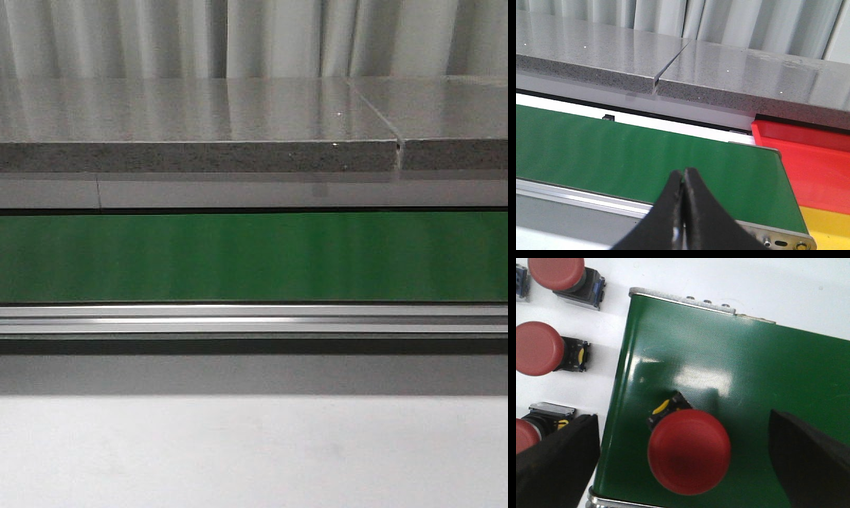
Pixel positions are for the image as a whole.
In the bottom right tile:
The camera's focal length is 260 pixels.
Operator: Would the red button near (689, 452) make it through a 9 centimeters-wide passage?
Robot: Yes.
